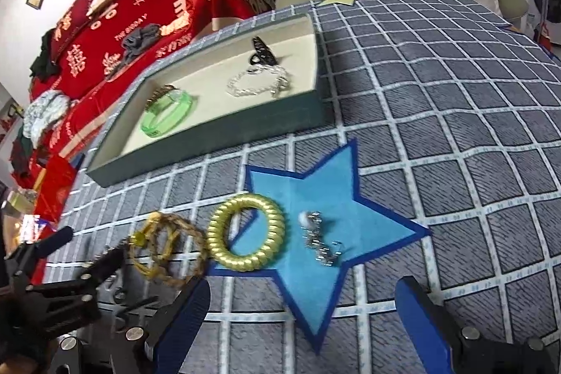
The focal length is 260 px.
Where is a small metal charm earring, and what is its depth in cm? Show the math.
Position in the image: (309, 220)
Endpoints: (301, 213), (335, 261)
Apparent size = sqrt((335 - 301)**2 + (261 - 213)**2) = 59 px
Real size ~ 3.4 cm
Distance = focal length * real size / apparent size = 260 * 3.4 / 59 = 15.0 cm
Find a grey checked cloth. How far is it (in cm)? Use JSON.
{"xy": [480, 139], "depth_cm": 15.1}
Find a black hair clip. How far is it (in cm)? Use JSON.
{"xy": [264, 56], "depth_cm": 26.6}
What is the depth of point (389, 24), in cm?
27.3
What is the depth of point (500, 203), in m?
0.126
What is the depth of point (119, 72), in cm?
103.3
